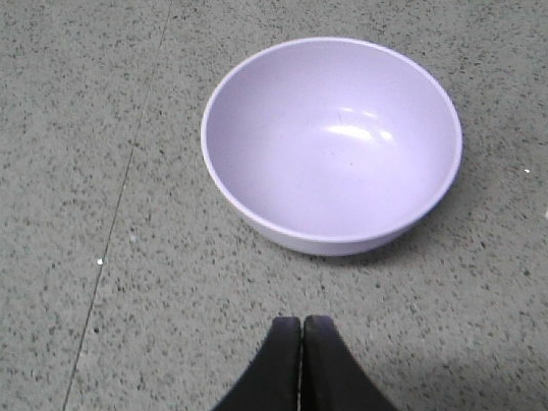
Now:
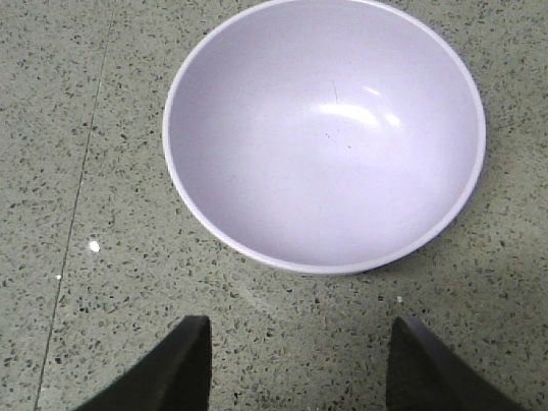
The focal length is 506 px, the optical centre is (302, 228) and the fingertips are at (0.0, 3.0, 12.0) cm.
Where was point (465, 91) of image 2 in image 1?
[447, 117]
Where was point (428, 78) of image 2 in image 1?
[417, 107]
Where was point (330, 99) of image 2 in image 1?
[335, 123]
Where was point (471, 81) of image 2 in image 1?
[453, 110]
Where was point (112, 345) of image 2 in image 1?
[144, 319]
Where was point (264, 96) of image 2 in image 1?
[281, 118]
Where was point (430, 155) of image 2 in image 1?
[417, 167]
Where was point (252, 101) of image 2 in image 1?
[271, 122]
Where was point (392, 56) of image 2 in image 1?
[389, 89]
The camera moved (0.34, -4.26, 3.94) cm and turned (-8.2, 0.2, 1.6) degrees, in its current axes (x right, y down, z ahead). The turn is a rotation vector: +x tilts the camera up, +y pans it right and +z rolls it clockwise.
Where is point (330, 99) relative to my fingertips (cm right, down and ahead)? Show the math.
Same point in image 1: (335, 123)
Lens distortion: small
With the camera's turn undone = (335, 123) rotated by (8.2, -0.2, -1.6) degrees = (330, 44)
Disparity in y = 44 − 99 = -55 px
Pixels from centre = 44 − 228 = -184 px
Depth = (focal length × move down − pixels from centre × move ahead) ÷ disparity = (506 × (-4.26) − (-184) × 3.94) ÷ (-55) = (-2155.56 − (-724.96)) ÷ (-55) = -1430.6 ÷ (-55) = 26.0 cm
Right of the camera = (x − centre x) × depth ÷ focal length = (330 − 302) × 26.0 ÷ 506 = 1.4 cm
Down from the camera = (y − centre y) × depth ÷ focal length = (99 − 228) × 26.0 ÷ 506 = -6.6 cm
From the fingertips = (right, down, depth) − fingertips = (1.4, -6.6, 26.0) − (0.0, 3.0, 12.0) = (1.4, -9.6, 14.0) cm
Between the fingers? no
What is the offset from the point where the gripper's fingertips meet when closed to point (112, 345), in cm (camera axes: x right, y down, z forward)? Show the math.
Same point in image 1: (144, 319)
Lens distortion: small
With the camera's turn undone = (144, 319) rotated by (8.2, -0.2, -1.6) degrees = (146, 250)
Disparity in y = 250 − 345 = -95 px
Pixels from centre = 250 − 228 = 22 px
Depth = (focal length × move down − pixels from centre × move ahead) ÷ disparity = (506 × (-4.26) − 22 × 3.94) ÷ (-95) = (-2155.56 − 86.68) ÷ (-95) = -2242.24 ÷ (-95) = 23.6 cm
Right of the camera = (x − centre x) × depth ÷ focal length = (112 − 302) × 23.6 ÷ 506 = -8.9 cm
Down from the camera = (y − centre y) × depth ÷ focal length = (345 − 228) × 23.6 ÷ 506 = 5.5 cm
From the fingertips = (right, down, depth) − fingertips = (-8.9, 5.5, 23.6) − (0.0, 3.0, 12.0) = (-8.9, 2.5, 11.6) cm
Between the fingers? no
